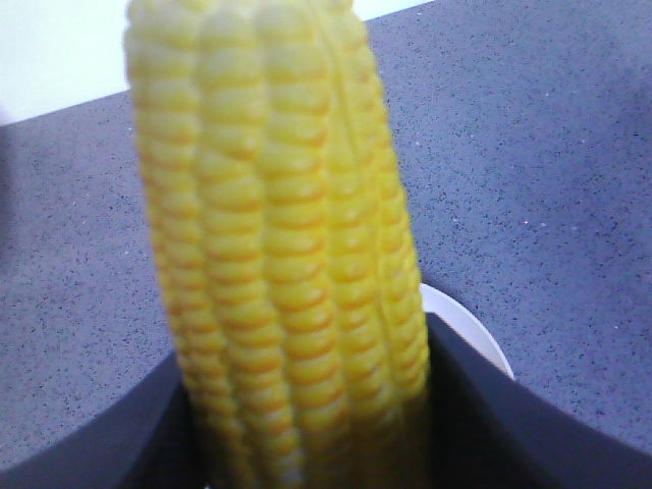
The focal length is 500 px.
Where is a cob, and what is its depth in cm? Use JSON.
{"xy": [283, 247], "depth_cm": 7.8}
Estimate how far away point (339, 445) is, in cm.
8.8
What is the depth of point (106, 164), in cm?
49.6
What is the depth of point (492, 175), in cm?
43.6
